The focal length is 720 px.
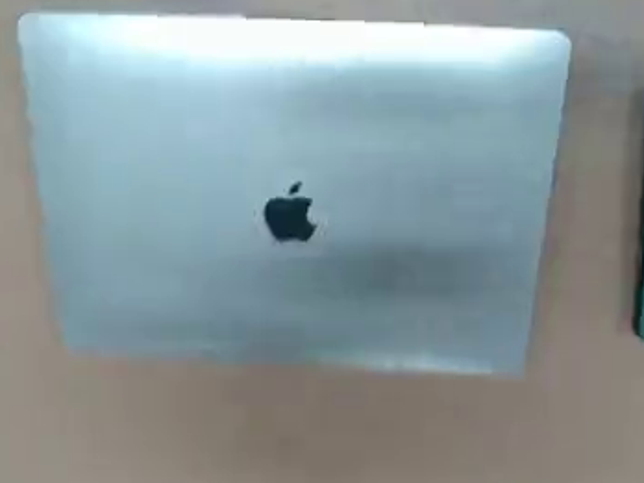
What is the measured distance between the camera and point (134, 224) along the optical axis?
0.45 meters

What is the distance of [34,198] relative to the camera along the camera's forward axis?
45.4 cm

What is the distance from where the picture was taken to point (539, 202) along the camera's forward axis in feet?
1.37

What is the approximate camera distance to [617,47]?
39.2cm

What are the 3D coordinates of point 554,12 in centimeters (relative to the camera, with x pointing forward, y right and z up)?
(38.9, 12.5, 12.2)

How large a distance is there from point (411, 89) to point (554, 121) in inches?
3.20

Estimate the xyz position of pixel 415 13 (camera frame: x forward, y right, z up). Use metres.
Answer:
(0.397, 0.051, 0.123)

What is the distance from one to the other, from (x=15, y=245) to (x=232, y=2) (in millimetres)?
208

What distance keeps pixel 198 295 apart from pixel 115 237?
62 mm

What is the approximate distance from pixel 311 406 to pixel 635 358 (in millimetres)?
215

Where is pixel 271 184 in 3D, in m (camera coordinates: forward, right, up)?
(0.429, -0.030, 0.033)

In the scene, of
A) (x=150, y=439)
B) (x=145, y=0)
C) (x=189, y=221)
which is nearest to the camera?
(x=145, y=0)

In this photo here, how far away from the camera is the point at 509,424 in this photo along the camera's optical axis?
0.48 m

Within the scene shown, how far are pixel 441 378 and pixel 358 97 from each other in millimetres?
191

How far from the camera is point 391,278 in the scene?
0.44m

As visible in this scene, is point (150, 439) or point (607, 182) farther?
point (150, 439)

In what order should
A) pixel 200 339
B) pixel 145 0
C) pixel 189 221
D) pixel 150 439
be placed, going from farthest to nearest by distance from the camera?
pixel 150 439 → pixel 200 339 → pixel 189 221 → pixel 145 0

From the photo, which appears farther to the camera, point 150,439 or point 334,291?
point 150,439

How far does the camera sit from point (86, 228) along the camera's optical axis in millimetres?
450

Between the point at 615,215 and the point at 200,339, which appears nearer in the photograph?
the point at 615,215

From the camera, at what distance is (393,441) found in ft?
1.60

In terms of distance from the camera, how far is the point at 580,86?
40.0cm

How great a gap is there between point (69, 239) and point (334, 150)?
0.579 ft
